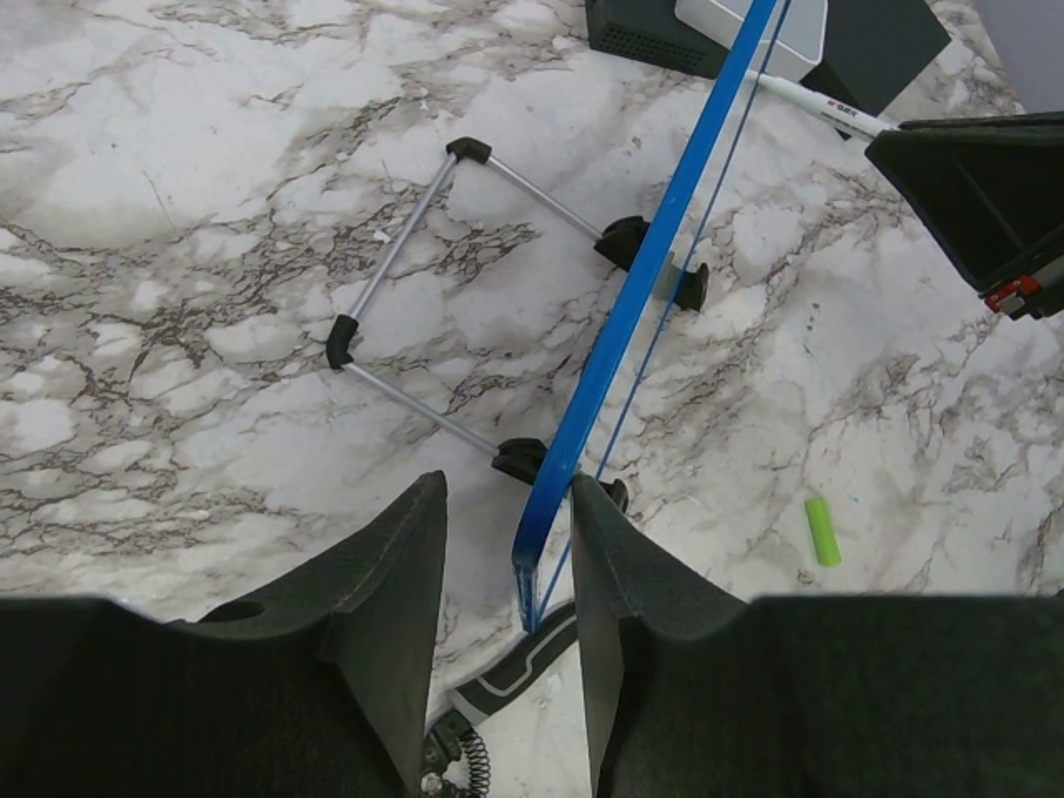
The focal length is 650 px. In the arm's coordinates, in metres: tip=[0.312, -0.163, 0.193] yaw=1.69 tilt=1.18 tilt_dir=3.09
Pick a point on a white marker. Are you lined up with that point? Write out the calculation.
White marker: at (852, 120)
Spot straight below the gripper: (508, 489)
Offset right in the picture ≈ 0.178 m
Offset up in the picture ≈ 0.183 m
Picture right, in the arm's axes = (cos(yaw), sin(yaw)) = (cos(1.69), sin(1.69)) = (-0.119, 0.993)
Picture up, in the arm's axes = (-sin(yaw), cos(yaw)) = (-0.993, -0.119)
Move = offset right × picture right + offset up × picture up = 0.178 × (-0.119, 0.993) + 0.183 × (-0.993, -0.119) = (-0.203, 0.155) m
New position = tip + move = (0.312, -0.163) + (-0.203, 0.155) = (0.109, -0.008) m
Distance to move = √((-0.203)² + 0.155²) = 0.255 m
Lined up (within 0.02 m)? 0.255 ≥ 0.02, so no
